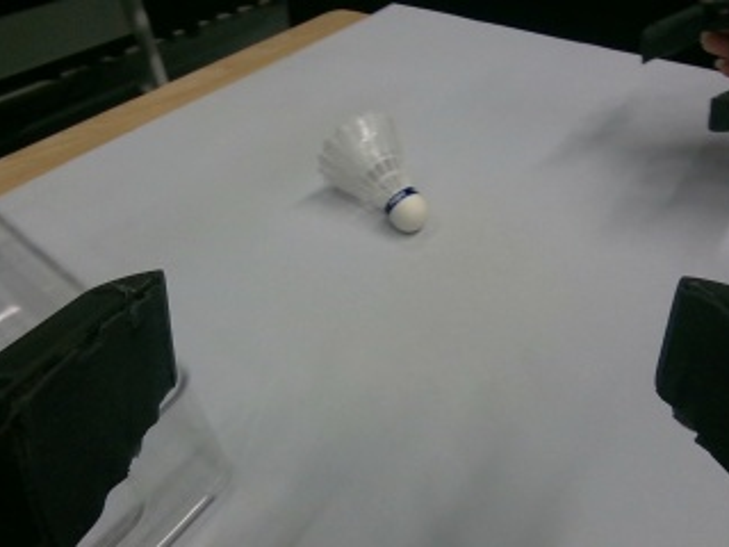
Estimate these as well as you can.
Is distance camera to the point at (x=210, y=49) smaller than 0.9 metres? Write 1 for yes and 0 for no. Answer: 0
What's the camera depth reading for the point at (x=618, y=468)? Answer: It's 0.219 metres away.
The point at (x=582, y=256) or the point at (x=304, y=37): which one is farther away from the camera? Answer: The point at (x=304, y=37) is more distant.
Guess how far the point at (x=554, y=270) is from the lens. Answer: About 0.305 metres.
